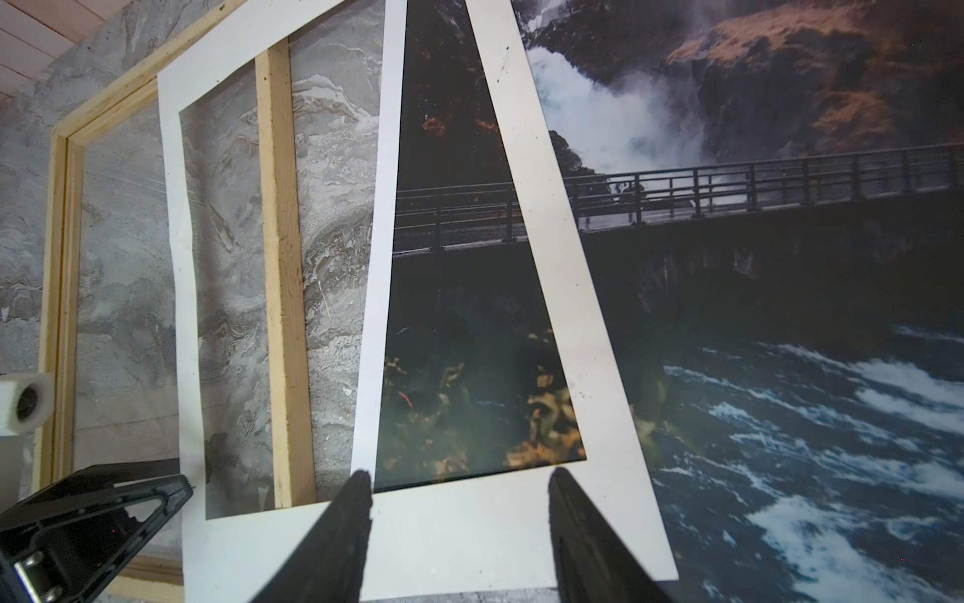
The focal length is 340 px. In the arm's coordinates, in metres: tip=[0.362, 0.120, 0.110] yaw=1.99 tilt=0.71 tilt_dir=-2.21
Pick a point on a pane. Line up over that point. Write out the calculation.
Pane: at (477, 409)
Going straight down, the gripper lands at: (522, 419)
Gap right in the picture ≈ -0.026 m
Gap up in the picture ≈ 0.004 m
Picture right, in the arm's axes = (cos(yaw), sin(yaw)) = (cos(1.99), sin(1.99)) = (-0.407, 0.913)
Picture up, in the arm's axes = (-sin(yaw), cos(yaw)) = (-0.913, -0.407)
Move = gap right × picture right + gap up × picture up = -0.026 × (-0.407, 0.913) + 0.004 × (-0.913, -0.407) = (0.007, -0.025) m
Target = tip + move = (0.362, 0.120) + (0.007, -0.025) = (0.369, 0.095) m
Length of the move = √(0.007² + (-0.025)²) = 0.026 m
Lined up to begin with (within 0.02 m)? 0.026 ≥ 0.02, so no
